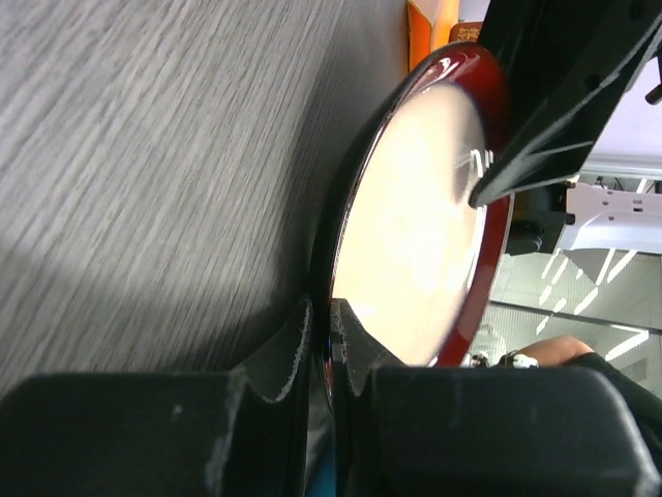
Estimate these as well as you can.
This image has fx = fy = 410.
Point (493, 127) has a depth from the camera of 24.2 centimetres.
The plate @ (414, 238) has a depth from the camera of 21.7 centimetres.
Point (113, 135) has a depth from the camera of 6.7 centimetres.
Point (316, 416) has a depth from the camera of 18.4 centimetres.
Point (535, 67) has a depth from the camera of 23.6 centimetres.
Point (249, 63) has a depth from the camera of 10.2 centimetres.
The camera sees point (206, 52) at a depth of 8.6 centimetres.
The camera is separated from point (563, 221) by 42.7 centimetres.
